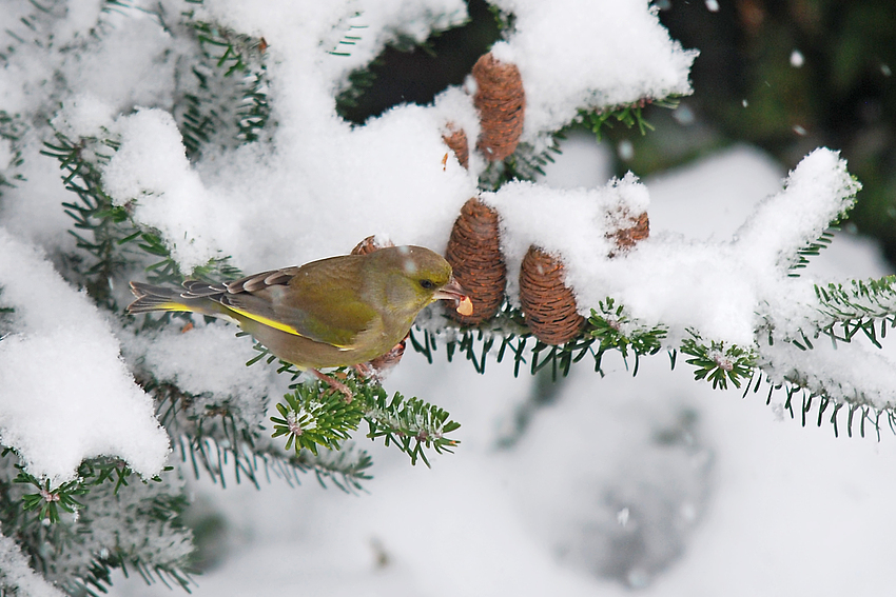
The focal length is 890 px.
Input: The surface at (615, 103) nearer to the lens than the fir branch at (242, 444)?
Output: Yes
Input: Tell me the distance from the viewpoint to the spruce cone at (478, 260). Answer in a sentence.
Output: That's 14.3 inches.
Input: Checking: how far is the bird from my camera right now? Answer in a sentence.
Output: It's 15.8 inches away.
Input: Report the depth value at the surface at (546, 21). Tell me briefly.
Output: Looks like 15.4 inches.
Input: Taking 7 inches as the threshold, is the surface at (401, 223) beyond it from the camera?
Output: Yes
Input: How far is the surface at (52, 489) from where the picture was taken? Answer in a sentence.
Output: It's 11.8 inches away.
